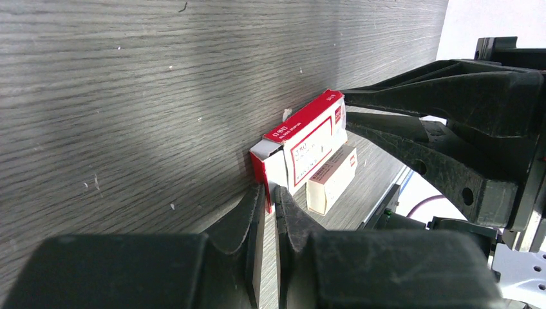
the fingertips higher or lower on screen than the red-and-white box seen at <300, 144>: lower
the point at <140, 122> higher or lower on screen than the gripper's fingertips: higher
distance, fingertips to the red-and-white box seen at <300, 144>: 3cm
